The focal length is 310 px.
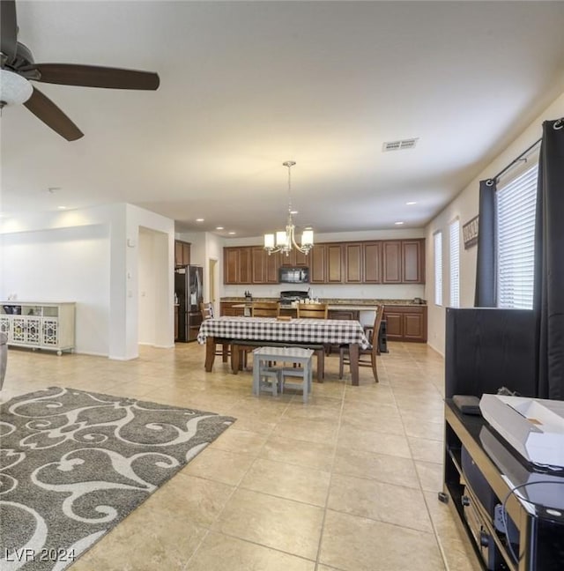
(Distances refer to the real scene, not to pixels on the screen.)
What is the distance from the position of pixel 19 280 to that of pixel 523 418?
8262mm

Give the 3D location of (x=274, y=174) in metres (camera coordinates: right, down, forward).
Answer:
(-0.09, -1.34, 3.75)

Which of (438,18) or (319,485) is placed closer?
(438,18)

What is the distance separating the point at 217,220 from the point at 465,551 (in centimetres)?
600

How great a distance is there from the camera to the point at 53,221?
5840 millimetres

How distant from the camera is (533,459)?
1.09 metres

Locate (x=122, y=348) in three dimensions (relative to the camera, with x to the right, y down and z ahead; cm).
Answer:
(-267, 106, 518)

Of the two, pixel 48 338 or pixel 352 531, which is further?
pixel 48 338

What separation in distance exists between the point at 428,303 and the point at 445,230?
6.57 feet

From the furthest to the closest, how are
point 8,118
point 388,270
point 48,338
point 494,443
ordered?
point 388,270 → point 48,338 → point 8,118 → point 494,443

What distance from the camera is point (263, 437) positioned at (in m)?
2.50

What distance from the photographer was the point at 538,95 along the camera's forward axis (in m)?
2.17

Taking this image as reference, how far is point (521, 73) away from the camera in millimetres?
1931

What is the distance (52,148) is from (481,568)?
4365 mm

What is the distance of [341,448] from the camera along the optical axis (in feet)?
7.67

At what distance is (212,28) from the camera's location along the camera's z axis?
5.18 feet

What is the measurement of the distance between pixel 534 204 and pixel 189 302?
615cm

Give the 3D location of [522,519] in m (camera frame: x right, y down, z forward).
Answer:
(0.72, 0.70, 0.93)

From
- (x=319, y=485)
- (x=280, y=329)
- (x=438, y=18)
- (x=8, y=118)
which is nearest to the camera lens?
(x=438, y=18)

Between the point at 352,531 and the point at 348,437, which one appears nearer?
the point at 352,531

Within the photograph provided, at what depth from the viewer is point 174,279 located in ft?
21.6

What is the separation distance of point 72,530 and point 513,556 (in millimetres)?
1896

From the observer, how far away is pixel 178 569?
4.33ft
